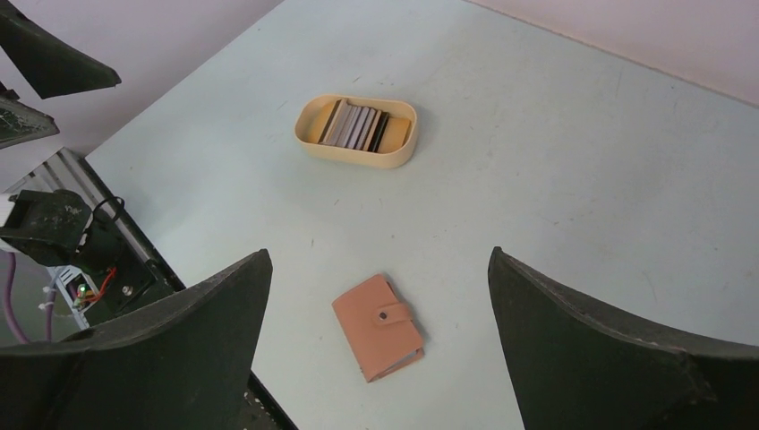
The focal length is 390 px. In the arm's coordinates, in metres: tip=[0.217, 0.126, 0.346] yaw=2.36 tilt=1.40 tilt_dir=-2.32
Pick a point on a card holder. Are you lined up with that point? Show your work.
Card holder: at (375, 318)
Spot straight below the gripper: (435, 370)
Error right in the image ≈ -0.065 m
Error up in the image ≈ 0.057 m
Image right, in the arm's axes = (cos(yaw), sin(yaw)) = (cos(2.36), sin(2.36)) = (-0.710, 0.704)
Image up, in the arm's axes = (-sin(yaw), cos(yaw)) = (-0.704, -0.710)
Move = error right × image right + error up × image up = -0.065 × (-0.710, 0.704) + 0.057 × (-0.704, -0.710) = (0.006, -0.086) m
New position = tip + move = (0.217, 0.126) + (0.006, -0.086) = (0.223, 0.040) m
Length of the move = √(0.006² + (-0.086)²) = 0.086 m
Lined up (within 0.02 m)? 0.086 ≥ 0.02, so no
